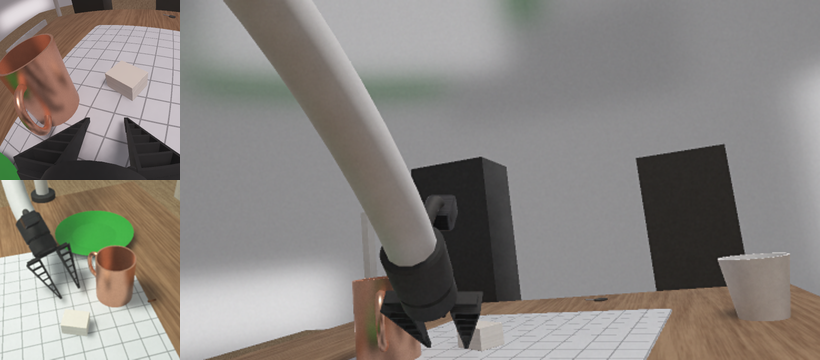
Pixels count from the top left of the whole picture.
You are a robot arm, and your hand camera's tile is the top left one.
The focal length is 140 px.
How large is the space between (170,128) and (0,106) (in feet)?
1.082

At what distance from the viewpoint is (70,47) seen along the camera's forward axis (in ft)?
1.131

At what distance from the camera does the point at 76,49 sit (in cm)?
32.8

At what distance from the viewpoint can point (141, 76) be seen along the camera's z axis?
0.177 m

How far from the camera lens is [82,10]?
4.455 ft

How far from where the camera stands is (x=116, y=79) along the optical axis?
0.608 feet

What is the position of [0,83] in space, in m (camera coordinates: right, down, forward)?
(-0.258, -0.019, 0.332)

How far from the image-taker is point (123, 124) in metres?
0.169

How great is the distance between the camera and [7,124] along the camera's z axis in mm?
223

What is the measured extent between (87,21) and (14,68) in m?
0.374

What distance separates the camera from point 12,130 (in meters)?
0.208

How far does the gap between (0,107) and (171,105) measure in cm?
33.3

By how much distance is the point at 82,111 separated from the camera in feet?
0.654

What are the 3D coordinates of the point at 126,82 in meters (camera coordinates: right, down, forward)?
(0.049, -0.011, 0.177)

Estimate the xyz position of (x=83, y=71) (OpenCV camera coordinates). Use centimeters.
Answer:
(-1.3, -3.6, 26.2)
